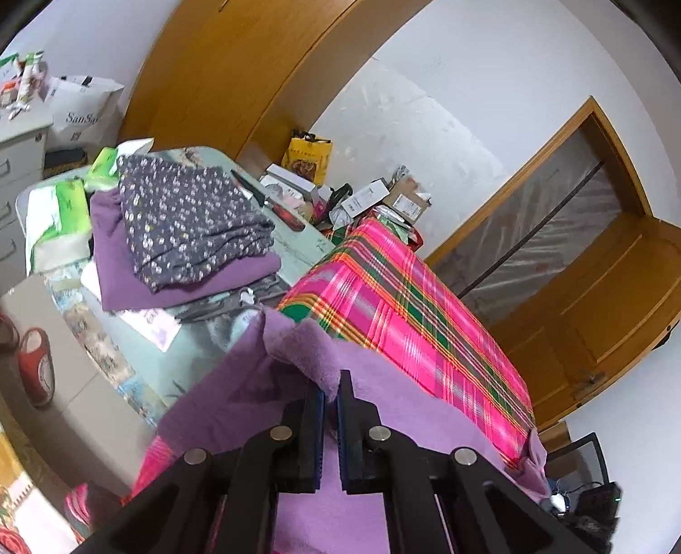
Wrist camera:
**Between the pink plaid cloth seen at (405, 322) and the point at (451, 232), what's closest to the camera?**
the pink plaid cloth seen at (405, 322)

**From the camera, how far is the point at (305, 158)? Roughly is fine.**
127 centimeters

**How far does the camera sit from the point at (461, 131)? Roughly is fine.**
117 centimeters

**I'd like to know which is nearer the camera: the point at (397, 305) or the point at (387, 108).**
the point at (397, 305)

